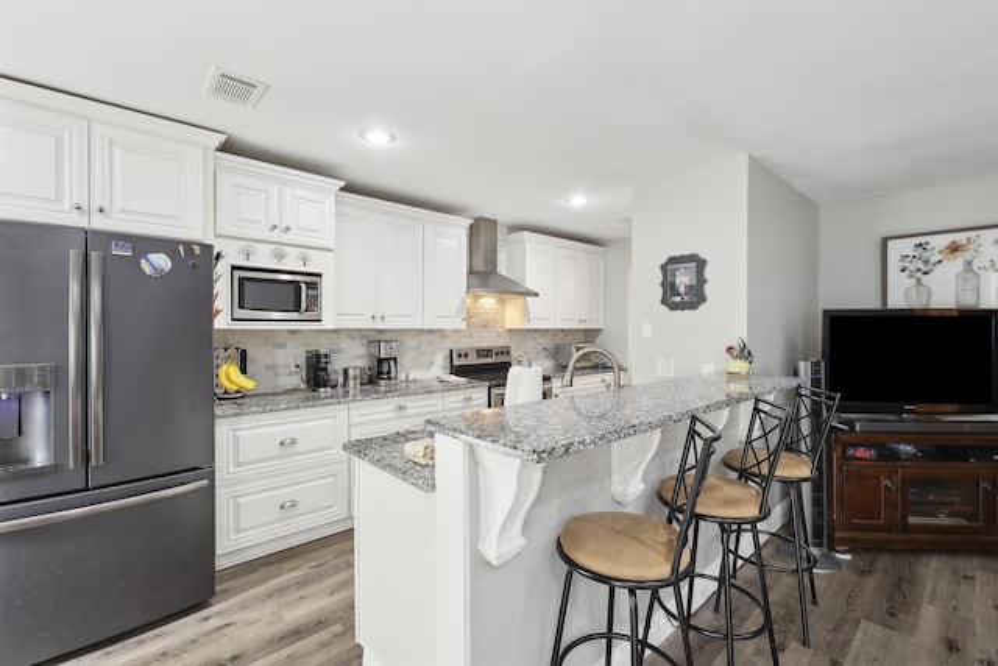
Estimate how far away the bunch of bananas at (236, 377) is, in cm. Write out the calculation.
Endpoints: (222, 364), (251, 391)
Real size ≈ 23.9 cm
Size in the image = √((251 − 222)² + (391 − 364)²) = 40 px
Focal length ≈ 470 px
Depth = focal length × real size ÷ size in the image = 470 × 23.9 ÷ 40 = 280.8 cm
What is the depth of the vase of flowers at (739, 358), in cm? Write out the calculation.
Endpoints: (739, 337), (739, 374)
Real size ≈ 20.1 cm
Size in the image = 374 − 337 = 37 px
Depth = focal length × real size ÷ size in the image = 470 × 20.1 ÷ 37 = 255.3 cm
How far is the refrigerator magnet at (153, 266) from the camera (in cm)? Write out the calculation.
Endpoints: (139, 264), (172, 264)
Real size ≈ 14.9 cm
Size in the image = 172 − 139 = 33 px
Depth = focal length × real size ÷ size in the image = 470 × 14.9 ÷ 33 = 212.2 cm
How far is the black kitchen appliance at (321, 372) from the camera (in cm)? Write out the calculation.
Endpoints: (319, 349), (319, 389)
Real size ≈ 29.1 cm
Size in the image = 389 − 349 = 40 px
Depth = focal length × real size ÷ size in the image = 470 × 29.1 ÷ 40 = 341.9 cm
